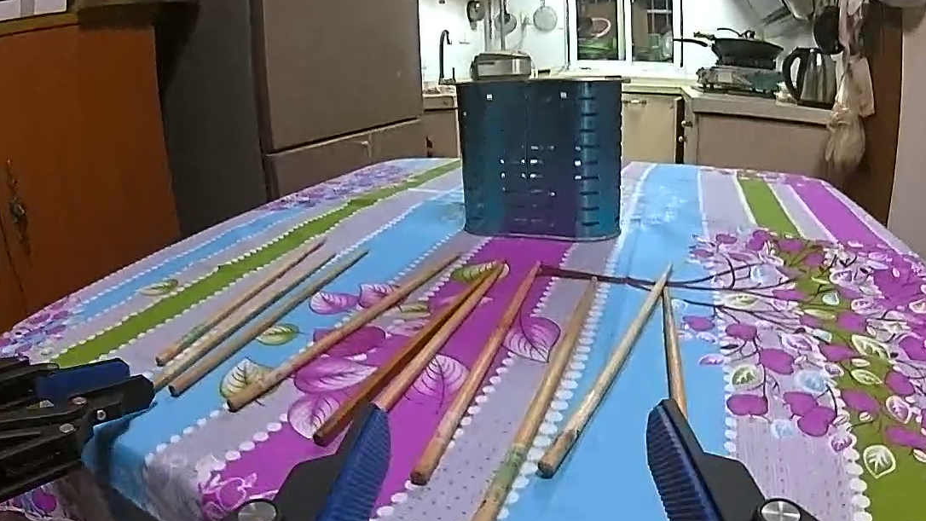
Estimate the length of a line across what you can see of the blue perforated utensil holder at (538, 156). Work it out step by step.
Real size ≈ 14.4 cm
Opposite edges: (461, 159), (622, 159)
Size in the image = 622 - 461 = 161 px
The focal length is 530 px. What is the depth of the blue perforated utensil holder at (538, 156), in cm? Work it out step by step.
Distance = focal length × real size / size in the image = 530 × 14.4 / 161 = 47.4 cm
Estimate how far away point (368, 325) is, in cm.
31.8
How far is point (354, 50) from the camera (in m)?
1.06
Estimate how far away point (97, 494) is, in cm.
20.2
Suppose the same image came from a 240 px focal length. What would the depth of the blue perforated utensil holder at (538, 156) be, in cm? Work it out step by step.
Distance = focal length × real size / size in the image = 240 × 14.4 / 161 = 21.5 cm
